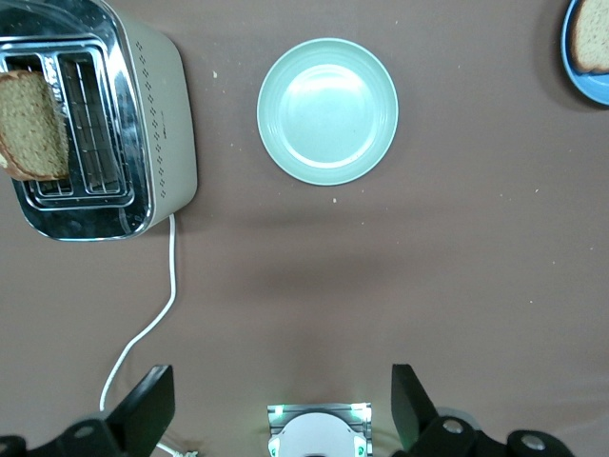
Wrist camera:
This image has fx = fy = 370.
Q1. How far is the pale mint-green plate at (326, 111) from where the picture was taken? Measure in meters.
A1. 0.535 m.

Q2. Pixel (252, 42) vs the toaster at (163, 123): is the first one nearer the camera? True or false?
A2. False.

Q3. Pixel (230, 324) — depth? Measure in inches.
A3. 25.5 in.

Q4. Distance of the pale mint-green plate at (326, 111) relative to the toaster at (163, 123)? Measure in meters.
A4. 0.228 m.

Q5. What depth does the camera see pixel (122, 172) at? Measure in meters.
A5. 0.391 m.

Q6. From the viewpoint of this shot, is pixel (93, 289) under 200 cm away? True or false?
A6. True.

